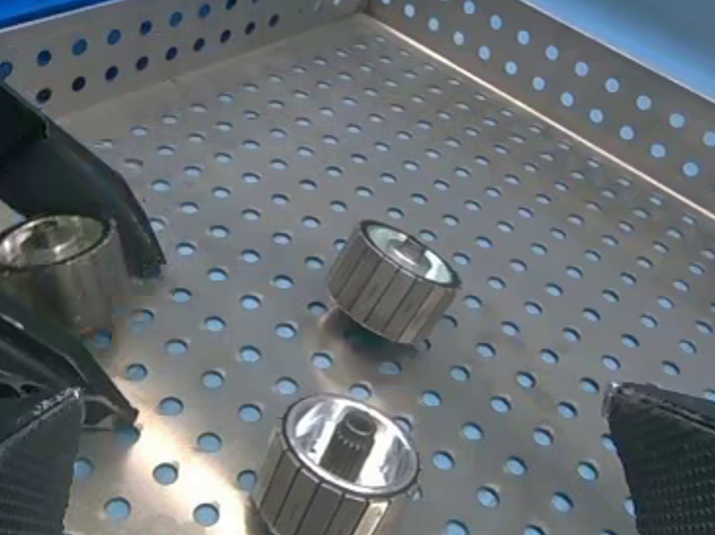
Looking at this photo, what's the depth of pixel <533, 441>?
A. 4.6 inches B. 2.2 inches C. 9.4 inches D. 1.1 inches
C. 9.4 inches
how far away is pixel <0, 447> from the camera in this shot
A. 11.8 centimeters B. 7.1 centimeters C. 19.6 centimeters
B. 7.1 centimeters
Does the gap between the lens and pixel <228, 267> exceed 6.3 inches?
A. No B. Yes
B. Yes
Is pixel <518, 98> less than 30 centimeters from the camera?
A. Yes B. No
B. No
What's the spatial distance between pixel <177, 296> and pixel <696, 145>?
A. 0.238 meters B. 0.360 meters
A. 0.238 meters
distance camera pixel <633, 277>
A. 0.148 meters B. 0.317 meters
B. 0.317 meters
